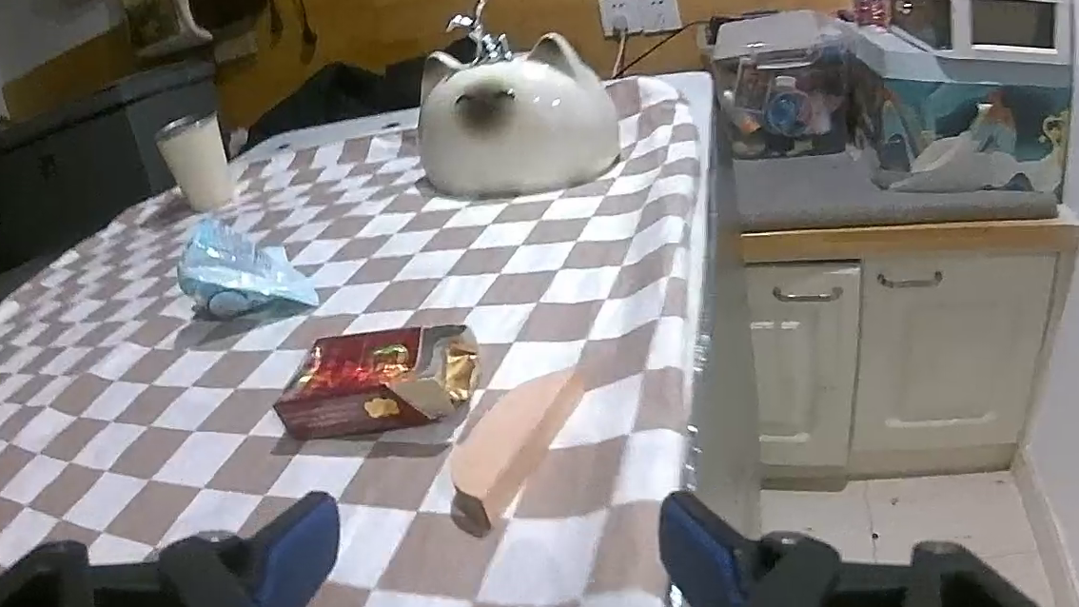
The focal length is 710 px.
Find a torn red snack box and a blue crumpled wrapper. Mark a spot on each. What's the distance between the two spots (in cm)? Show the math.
Torn red snack box: at (384, 383), depth ≈ 29.9 cm
Blue crumpled wrapper: at (242, 260), depth ≈ 44.8 cm
Gap in the image plane ≈ 14.1 cm
Depth gap = 44.8 - 29.9 = 14.9 cm
Distance = sqrt(gap in the image plane^2 + depth gap^2) = sqrt(14.1^2 + 14.9^2) = 20.5 cm
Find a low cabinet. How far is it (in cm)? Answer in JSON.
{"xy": [908, 355], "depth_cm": 100.4}
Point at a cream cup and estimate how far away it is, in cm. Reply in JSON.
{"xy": [196, 160], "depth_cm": 72.8}
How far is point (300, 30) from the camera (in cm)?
159.2
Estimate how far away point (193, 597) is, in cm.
7.3
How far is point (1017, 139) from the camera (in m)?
0.813
